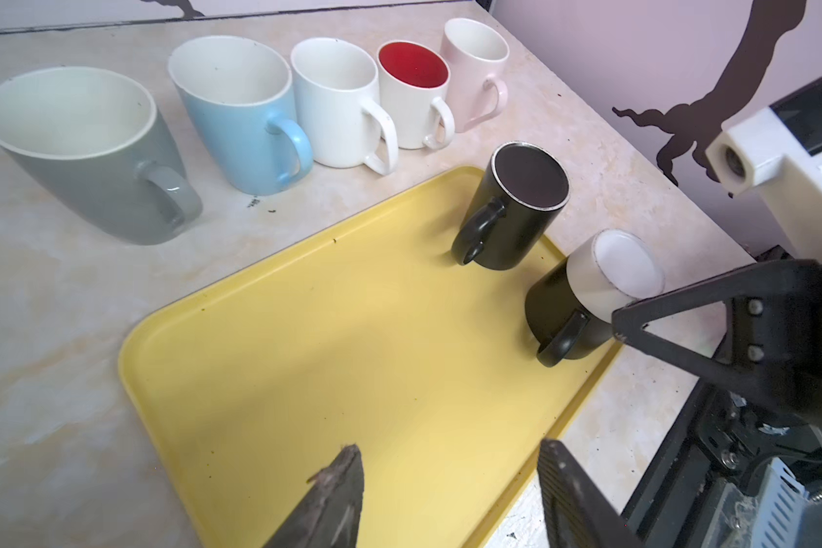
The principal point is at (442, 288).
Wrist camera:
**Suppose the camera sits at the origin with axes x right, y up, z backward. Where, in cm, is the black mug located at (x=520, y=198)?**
(6.2, 6.6, -28.0)

